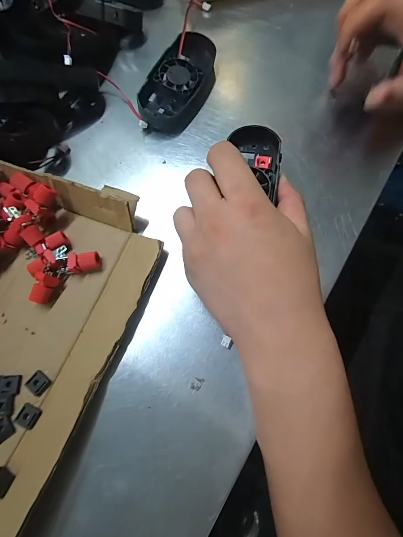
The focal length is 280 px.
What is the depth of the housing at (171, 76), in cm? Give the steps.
Edges: (210, 39), (149, 130)
Actual span ≈ 11.2 cm
Apparent span = √((210 - 149)² + (130 - 39)²) = 110 px
Distance from the camera = focal length · actual span / apparent span = 280 · 11.2 / 110 = 28.5 cm
